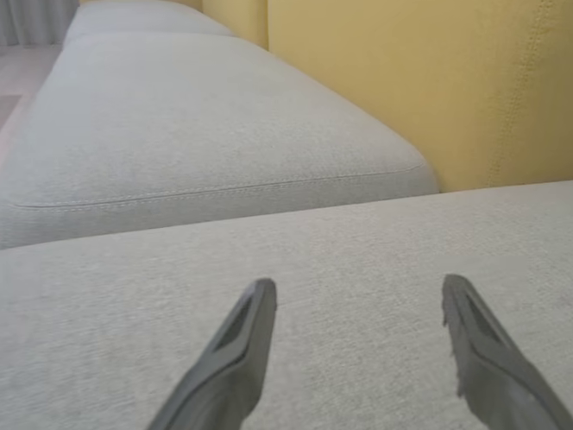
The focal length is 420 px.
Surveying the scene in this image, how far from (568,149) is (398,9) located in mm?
367

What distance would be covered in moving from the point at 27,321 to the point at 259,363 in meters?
0.206

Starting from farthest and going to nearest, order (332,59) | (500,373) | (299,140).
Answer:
(332,59) > (299,140) > (500,373)

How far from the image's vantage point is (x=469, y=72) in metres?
0.571

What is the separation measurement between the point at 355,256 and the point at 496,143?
0.382 meters

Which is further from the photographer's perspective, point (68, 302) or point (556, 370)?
point (68, 302)

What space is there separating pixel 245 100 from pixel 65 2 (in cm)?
312.5

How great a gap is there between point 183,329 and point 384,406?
112 millimetres

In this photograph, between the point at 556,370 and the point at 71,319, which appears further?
the point at 71,319

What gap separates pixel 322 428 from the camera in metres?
0.171

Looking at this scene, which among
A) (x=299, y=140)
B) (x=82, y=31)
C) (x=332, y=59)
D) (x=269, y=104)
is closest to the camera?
(x=299, y=140)

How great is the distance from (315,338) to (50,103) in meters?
0.654

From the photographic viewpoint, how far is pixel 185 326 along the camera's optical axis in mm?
230

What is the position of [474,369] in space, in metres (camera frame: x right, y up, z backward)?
(0.035, -0.029, -0.073)

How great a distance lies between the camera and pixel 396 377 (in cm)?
19.2

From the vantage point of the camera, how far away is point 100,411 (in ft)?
0.607

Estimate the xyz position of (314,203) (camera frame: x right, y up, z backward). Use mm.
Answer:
(36, 14, -525)

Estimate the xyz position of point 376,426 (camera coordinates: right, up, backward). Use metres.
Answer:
(0.038, -0.091, -0.170)

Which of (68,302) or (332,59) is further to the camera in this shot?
(332,59)

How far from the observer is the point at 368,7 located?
81.5 centimetres

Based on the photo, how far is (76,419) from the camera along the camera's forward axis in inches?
7.17

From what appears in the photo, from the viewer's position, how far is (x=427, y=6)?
2.116ft

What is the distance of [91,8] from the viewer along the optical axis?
6.791 feet
